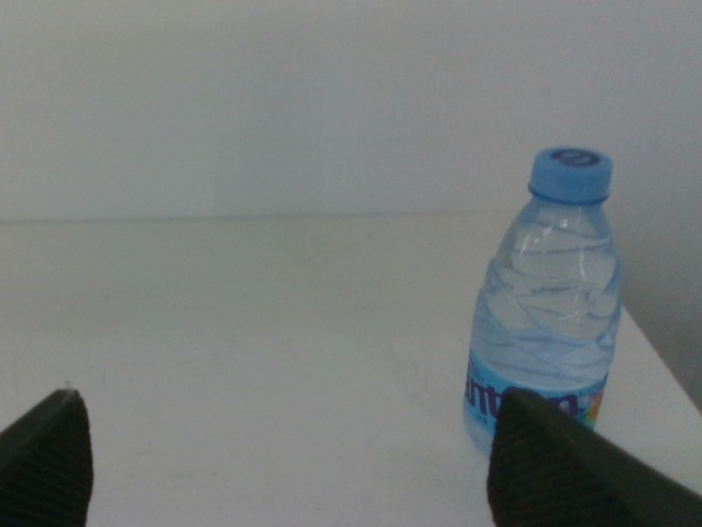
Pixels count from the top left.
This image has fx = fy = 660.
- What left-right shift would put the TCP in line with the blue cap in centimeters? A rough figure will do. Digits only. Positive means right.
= +12
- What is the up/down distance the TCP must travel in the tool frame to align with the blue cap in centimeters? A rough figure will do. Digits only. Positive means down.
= -1
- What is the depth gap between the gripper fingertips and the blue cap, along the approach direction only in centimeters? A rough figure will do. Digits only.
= 17
